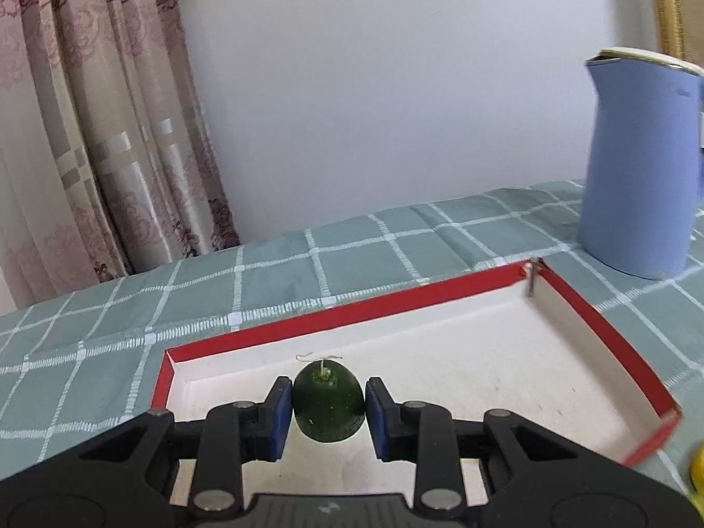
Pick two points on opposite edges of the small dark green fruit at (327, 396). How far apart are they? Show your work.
True span ≈ 3.2 cm
Edge pixels: (321, 359), (335, 442)
Span in the image = sqrt((335 - 321)^2 + (442 - 359)^2) = 84 px
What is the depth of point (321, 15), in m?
0.867
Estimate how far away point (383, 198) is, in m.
1.150
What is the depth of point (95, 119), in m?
0.609
